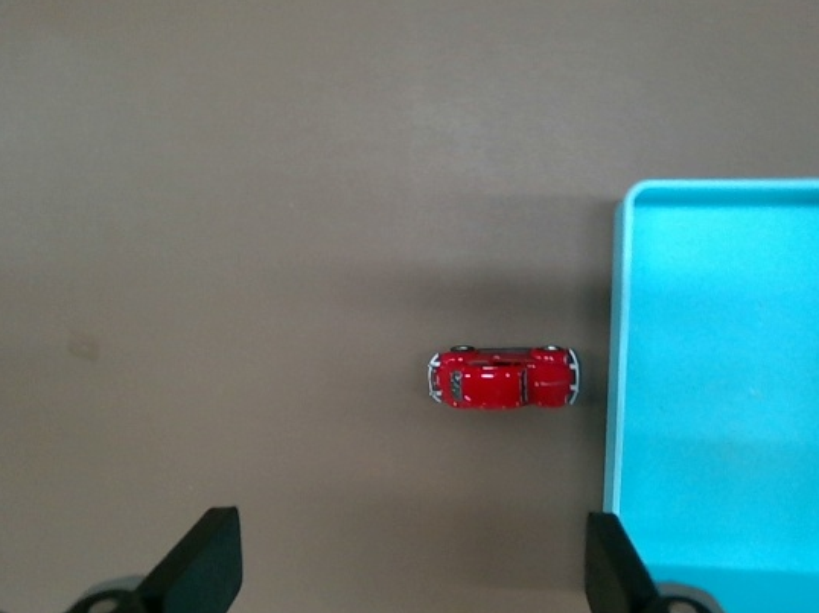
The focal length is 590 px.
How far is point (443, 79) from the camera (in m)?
0.43
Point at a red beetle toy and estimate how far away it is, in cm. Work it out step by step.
Location: (504, 377)
Edge pixels: (428, 377), (579, 377)
Span in pixels = 579 - 428 = 151 px
Real span ≈ 11.5 cm
Distance from the camera = focal length × real span / span in pixels = 590 × 11.5 / 151 = 44.9 cm
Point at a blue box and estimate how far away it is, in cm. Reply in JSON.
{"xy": [618, 356], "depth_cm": 36.9}
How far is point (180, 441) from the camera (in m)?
0.51
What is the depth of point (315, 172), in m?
0.46
